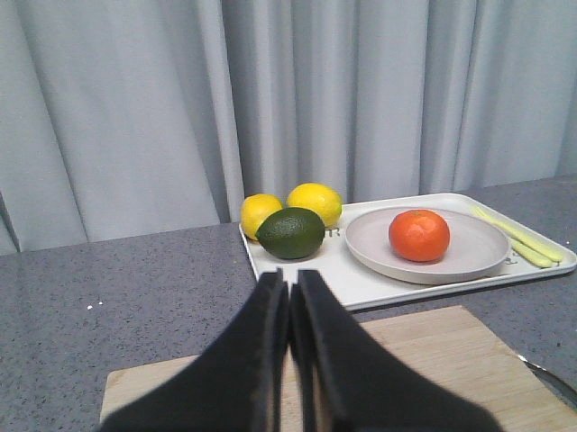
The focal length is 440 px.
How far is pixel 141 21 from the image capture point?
21.61 inches

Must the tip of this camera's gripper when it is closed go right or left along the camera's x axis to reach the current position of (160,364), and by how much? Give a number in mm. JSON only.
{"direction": "left", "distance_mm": 104}

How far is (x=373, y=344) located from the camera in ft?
0.251

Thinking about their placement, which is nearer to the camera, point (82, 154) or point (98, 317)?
point (98, 317)

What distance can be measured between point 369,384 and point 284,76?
2.040 ft

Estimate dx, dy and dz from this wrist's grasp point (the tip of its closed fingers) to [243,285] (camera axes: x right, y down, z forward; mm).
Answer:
(-50, 67, 385)

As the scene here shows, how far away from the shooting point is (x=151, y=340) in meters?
0.417

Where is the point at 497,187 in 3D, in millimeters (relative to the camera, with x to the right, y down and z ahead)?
(380, -18, 818)

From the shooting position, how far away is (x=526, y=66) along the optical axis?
73.6cm

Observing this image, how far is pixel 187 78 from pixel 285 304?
552 mm

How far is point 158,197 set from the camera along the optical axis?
2.069 feet

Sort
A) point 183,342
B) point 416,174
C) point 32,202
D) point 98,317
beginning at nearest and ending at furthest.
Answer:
point 183,342 < point 98,317 < point 32,202 < point 416,174

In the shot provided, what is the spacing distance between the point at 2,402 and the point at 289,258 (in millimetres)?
307

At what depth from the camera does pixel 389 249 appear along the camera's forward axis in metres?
0.568

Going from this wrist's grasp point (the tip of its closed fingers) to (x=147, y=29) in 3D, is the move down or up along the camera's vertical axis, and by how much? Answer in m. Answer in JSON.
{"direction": "up", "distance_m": 0.241}

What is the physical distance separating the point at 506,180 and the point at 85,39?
725 millimetres

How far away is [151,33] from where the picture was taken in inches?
21.90

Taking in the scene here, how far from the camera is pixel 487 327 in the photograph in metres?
0.403

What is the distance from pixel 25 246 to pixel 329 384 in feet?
2.112

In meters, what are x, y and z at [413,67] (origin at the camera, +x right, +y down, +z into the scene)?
(0.189, -0.197, 0.679)

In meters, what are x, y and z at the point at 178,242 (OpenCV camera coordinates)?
(-0.151, 0.062, 0.610)

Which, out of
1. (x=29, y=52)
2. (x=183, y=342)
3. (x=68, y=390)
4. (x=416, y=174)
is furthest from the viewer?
(x=416, y=174)

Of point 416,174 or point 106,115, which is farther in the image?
point 416,174

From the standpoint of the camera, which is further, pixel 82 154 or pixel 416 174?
pixel 416 174

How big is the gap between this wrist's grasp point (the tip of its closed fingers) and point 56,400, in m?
0.324

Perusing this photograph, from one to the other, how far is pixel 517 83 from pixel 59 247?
748 millimetres

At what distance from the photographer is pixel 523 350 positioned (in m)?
0.399
